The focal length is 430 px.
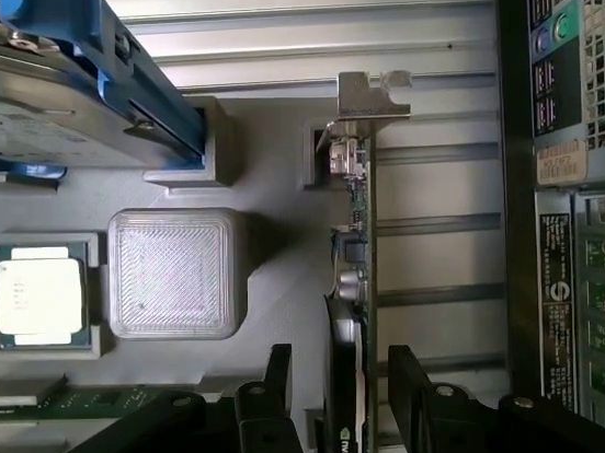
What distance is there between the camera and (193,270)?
3.57 inches

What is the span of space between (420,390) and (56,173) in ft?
0.69

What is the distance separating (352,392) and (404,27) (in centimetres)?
19.1

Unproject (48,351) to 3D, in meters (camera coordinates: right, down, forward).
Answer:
(-0.130, 0.064, 0.220)

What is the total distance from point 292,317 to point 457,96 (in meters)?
0.15

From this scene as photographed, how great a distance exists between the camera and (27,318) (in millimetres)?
216

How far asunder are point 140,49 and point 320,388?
0.613ft

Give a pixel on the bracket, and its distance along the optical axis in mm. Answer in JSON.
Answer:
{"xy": [374, 94], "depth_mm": 111}

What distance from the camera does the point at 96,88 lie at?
105 mm

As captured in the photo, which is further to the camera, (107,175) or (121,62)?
(107,175)

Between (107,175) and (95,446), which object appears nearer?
(95,446)

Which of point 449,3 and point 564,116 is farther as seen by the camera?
point 449,3

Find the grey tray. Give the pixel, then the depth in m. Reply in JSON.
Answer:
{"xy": [277, 233], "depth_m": 0.232}

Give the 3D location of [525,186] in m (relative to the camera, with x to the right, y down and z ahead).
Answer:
(0.115, -0.021, 0.219)

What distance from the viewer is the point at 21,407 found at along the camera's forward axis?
21.0 cm

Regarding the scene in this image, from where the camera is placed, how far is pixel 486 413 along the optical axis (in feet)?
0.32

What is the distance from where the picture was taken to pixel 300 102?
233 millimetres

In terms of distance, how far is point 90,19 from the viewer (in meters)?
0.08

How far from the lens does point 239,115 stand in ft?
0.76
